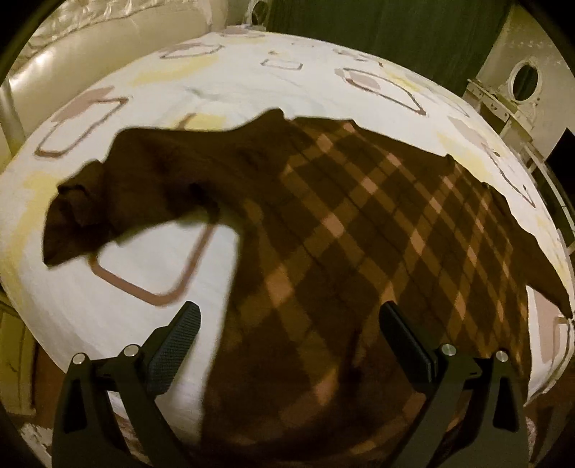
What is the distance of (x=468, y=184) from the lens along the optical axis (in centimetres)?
25.9

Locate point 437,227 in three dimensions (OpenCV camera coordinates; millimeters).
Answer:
(156, -16, 195)

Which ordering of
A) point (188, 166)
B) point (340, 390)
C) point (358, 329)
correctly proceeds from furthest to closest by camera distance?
point (188, 166), point (358, 329), point (340, 390)

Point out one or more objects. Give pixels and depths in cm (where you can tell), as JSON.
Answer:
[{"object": "cream tufted headboard", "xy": [90, 47]}, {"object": "white patterned bedsheet", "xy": [119, 302], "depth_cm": 12.2}, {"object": "oval mirror", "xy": [524, 79]}, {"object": "brown argyle sweater", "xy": [341, 245], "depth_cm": 16.4}]

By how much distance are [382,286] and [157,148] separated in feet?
0.757

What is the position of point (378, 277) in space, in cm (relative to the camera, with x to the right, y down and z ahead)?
(6.6, 2.6, 15.4)

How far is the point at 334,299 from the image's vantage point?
0.139 meters

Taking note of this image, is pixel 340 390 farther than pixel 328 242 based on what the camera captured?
No

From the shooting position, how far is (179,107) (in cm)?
26.9

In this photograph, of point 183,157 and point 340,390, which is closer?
point 340,390

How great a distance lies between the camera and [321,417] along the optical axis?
10.0 cm

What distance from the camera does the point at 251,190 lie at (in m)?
0.167

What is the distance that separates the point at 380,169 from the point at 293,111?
157mm

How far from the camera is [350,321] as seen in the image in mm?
132

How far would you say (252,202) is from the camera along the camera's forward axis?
0.156m

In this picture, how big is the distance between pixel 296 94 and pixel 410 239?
306 mm

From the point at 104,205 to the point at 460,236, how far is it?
353 mm

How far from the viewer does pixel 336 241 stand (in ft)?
0.542
